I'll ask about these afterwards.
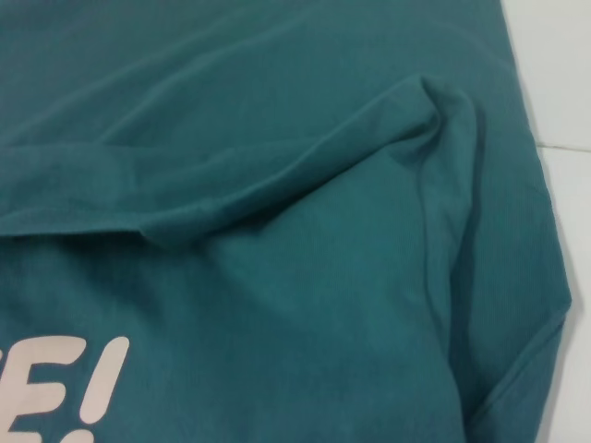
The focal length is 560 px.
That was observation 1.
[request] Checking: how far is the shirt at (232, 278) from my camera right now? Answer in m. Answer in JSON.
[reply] {"estimate_m": 0.252}
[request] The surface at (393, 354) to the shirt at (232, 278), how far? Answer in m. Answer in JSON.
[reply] {"estimate_m": 0.079}
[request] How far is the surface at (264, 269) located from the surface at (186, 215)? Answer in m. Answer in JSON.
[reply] {"estimate_m": 0.051}
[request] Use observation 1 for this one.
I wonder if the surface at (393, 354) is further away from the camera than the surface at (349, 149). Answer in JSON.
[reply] {"estimate": false}
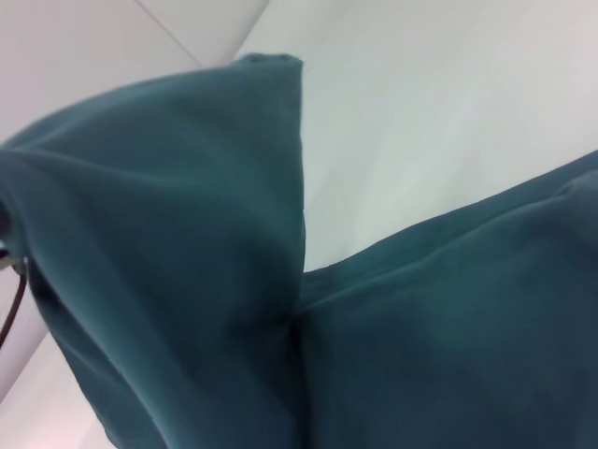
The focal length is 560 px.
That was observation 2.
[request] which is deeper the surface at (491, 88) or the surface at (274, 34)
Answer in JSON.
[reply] {"estimate": "surface at (274, 34)"}
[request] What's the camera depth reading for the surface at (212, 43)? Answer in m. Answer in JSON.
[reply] {"estimate_m": 1.064}
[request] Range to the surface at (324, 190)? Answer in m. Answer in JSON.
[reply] {"estimate_m": 0.518}
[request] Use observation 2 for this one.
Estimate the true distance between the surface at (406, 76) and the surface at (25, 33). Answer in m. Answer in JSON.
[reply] {"estimate_m": 0.606}
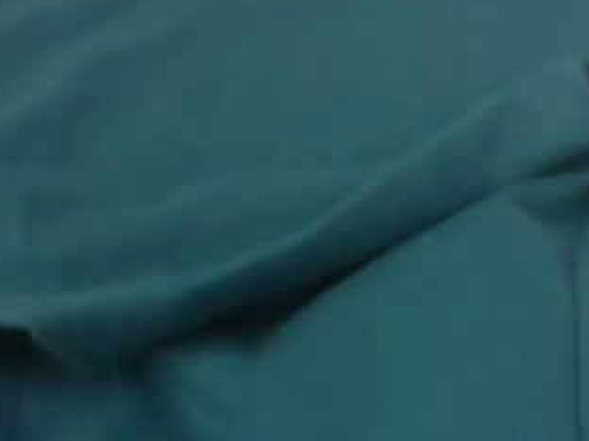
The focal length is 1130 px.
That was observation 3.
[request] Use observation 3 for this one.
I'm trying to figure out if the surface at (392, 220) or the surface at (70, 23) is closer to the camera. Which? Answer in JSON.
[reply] {"estimate": "surface at (392, 220)"}
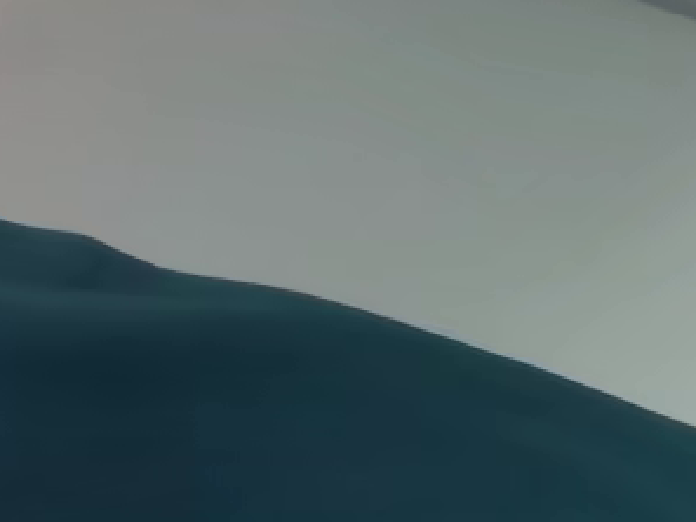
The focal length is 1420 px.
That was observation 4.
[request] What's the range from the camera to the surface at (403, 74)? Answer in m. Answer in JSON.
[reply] {"estimate_m": 0.717}
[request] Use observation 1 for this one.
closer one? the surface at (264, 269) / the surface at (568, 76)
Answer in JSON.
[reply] {"estimate": "surface at (264, 269)"}
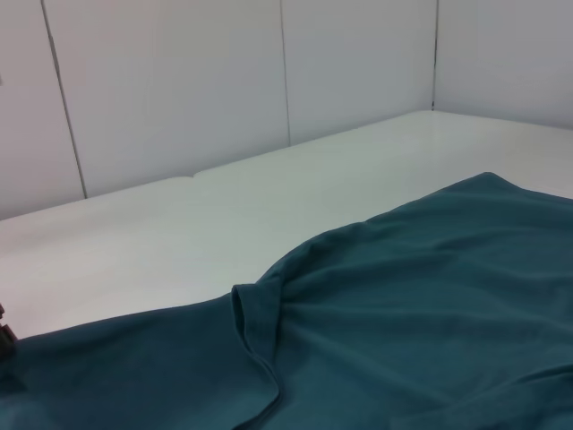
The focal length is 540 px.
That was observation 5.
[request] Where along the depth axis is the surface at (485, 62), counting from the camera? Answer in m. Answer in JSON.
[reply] {"estimate_m": 1.091}
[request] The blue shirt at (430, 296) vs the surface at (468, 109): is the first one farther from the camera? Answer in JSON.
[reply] {"estimate": false}
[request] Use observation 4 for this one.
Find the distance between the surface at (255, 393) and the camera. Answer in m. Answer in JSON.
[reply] {"estimate_m": 0.491}
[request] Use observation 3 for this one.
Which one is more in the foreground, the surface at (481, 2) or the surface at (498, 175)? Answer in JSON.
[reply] {"estimate": "surface at (498, 175)"}
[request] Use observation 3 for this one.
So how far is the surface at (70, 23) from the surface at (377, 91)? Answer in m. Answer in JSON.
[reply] {"estimate_m": 0.108}
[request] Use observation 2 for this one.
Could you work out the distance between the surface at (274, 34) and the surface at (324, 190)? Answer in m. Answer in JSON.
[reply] {"estimate_m": 0.560}
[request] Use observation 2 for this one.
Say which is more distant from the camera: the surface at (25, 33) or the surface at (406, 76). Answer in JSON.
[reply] {"estimate": "surface at (25, 33)"}
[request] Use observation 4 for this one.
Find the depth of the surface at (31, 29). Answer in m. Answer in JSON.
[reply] {"estimate_m": 0.707}
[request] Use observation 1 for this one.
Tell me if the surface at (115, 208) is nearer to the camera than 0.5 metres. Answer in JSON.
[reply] {"estimate": true}
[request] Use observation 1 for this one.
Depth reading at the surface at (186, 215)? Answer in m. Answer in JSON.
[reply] {"estimate_m": 0.272}
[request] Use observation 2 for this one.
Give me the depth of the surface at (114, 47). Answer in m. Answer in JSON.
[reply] {"estimate_m": 0.933}
